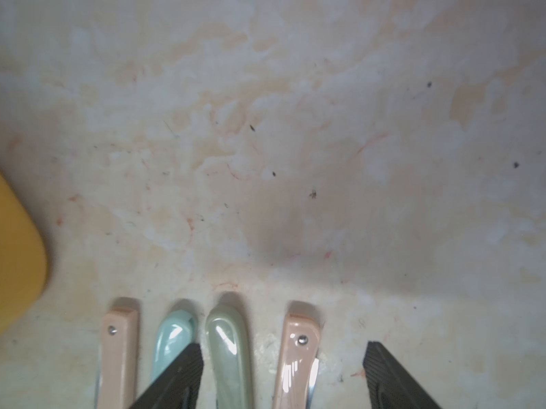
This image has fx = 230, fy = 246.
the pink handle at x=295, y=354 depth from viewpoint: 14.5 cm.
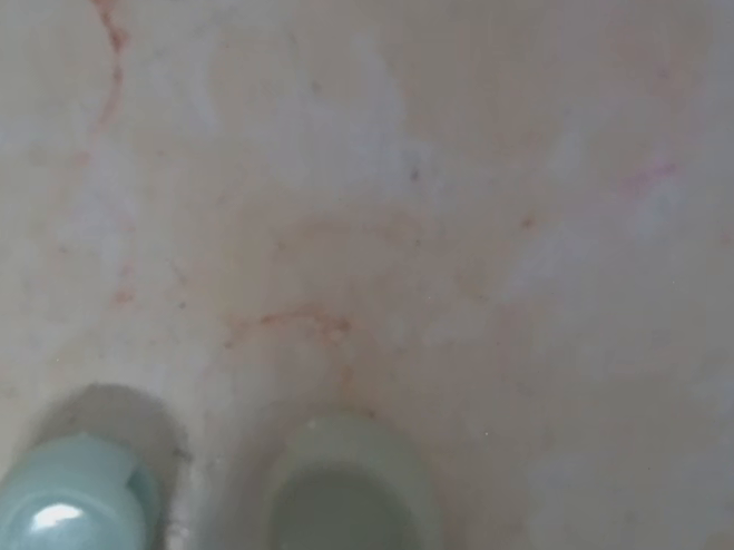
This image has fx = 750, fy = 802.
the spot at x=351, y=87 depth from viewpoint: 8.8 cm.
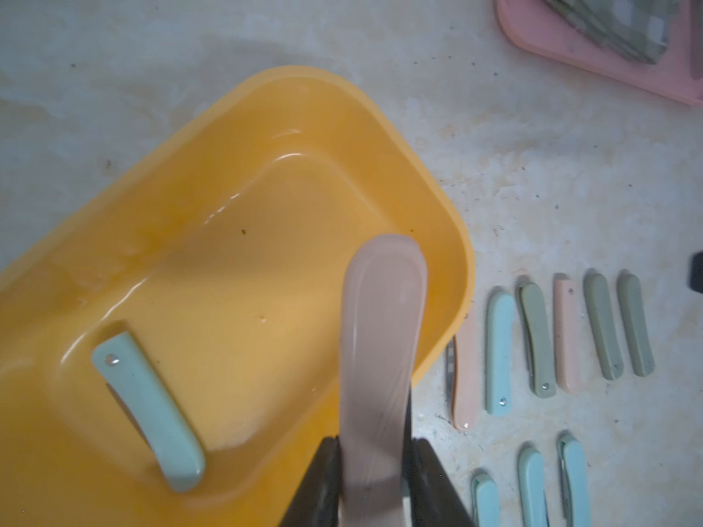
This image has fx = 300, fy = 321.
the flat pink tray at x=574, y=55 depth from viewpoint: 28.0 cm.
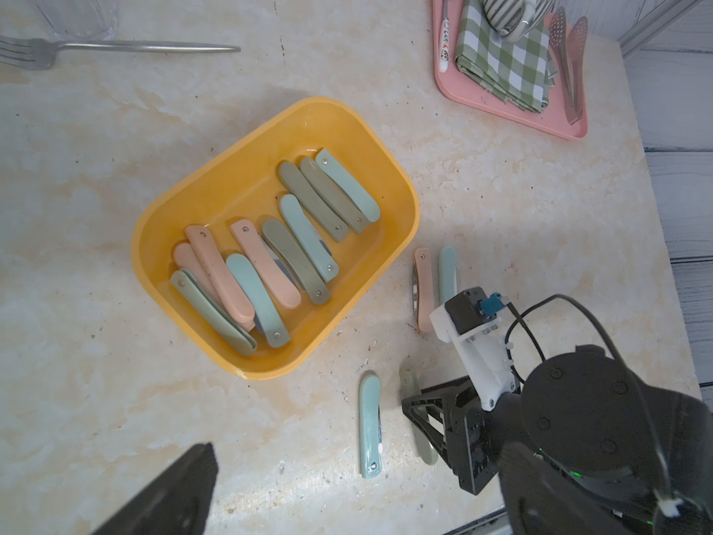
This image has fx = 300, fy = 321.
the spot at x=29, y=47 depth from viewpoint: 26.2 cm.
